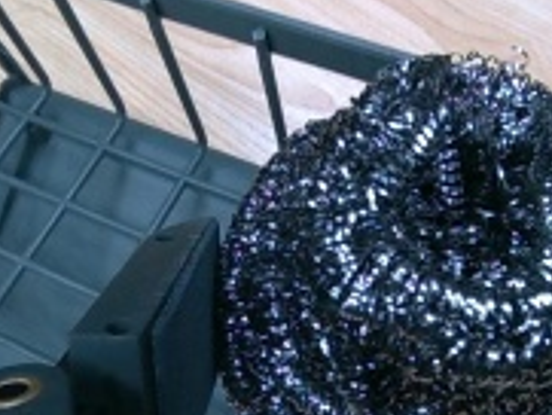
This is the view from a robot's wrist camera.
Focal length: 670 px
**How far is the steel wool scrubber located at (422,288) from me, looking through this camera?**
About 6.8 centimetres.

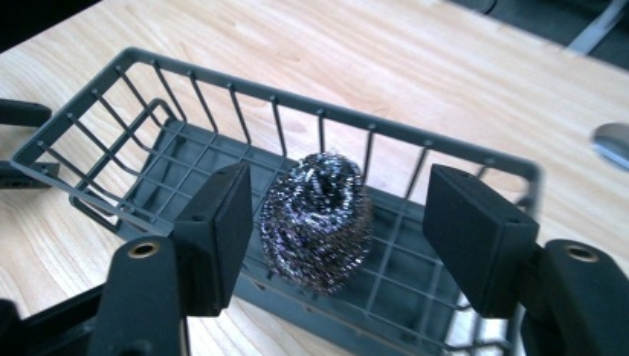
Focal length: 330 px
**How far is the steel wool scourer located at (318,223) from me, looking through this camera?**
About 13.5 centimetres.

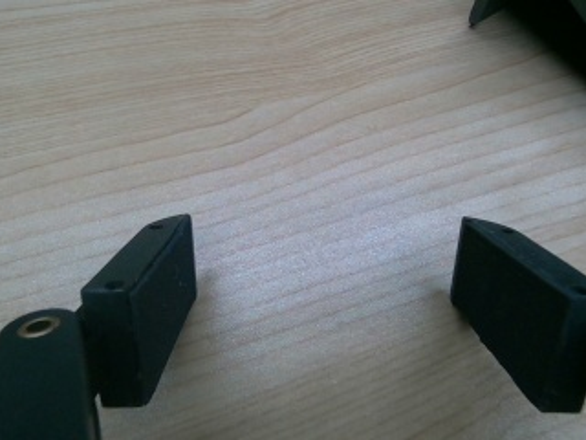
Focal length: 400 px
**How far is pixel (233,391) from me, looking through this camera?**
About 9.6 centimetres.

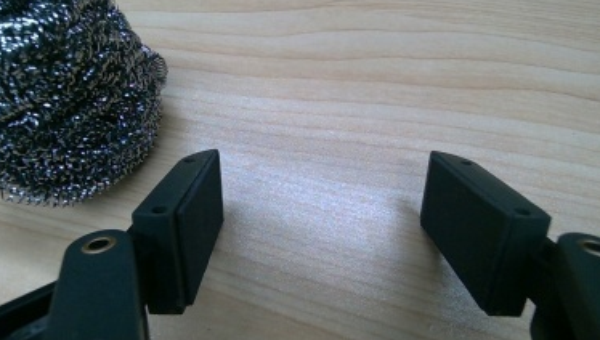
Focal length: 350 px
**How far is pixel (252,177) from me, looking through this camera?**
About 11.4 centimetres.

